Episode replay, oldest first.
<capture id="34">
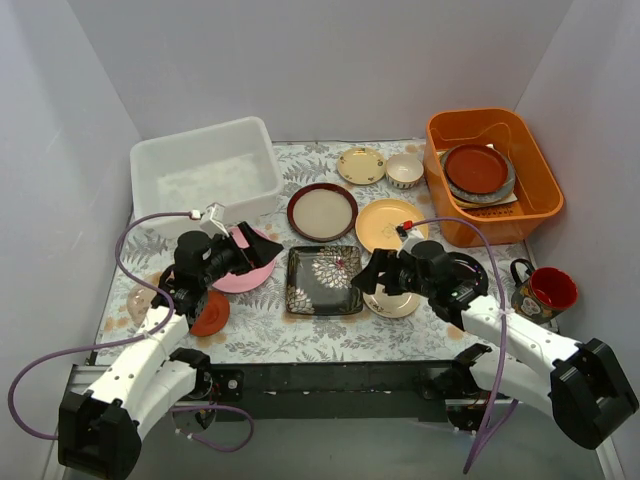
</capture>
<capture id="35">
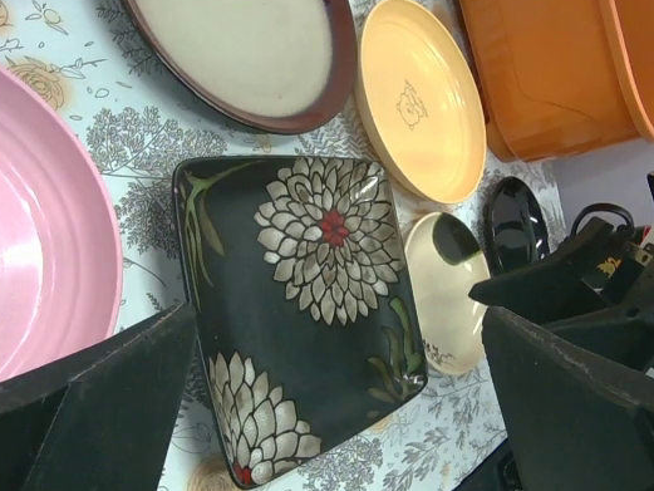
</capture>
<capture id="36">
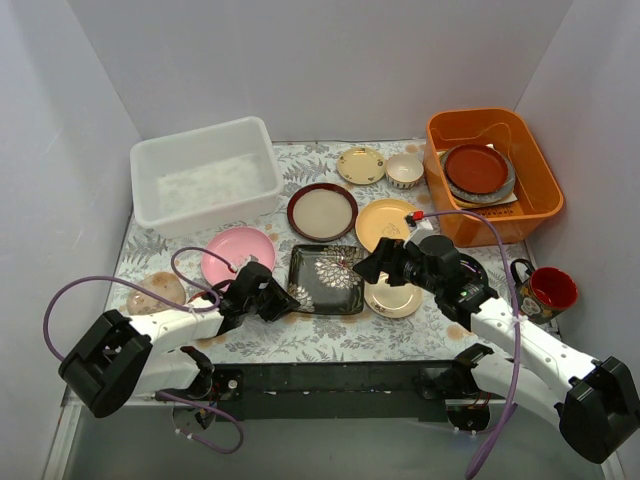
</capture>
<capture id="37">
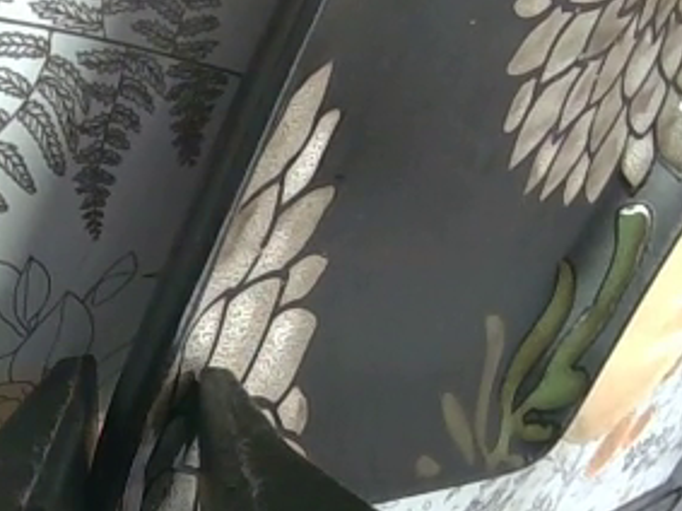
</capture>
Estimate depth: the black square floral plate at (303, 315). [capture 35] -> 33.9 centimetres
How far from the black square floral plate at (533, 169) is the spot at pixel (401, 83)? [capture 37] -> 6.5 centimetres
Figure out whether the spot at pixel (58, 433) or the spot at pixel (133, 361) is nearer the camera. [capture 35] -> the spot at pixel (58, 433)
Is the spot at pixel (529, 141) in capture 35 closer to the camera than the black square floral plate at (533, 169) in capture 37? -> nope
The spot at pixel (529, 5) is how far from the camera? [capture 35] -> 50.6 centimetres
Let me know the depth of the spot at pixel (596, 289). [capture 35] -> 37.2 centimetres
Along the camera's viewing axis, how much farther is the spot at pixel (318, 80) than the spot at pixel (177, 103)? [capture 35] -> 8.2 centimetres
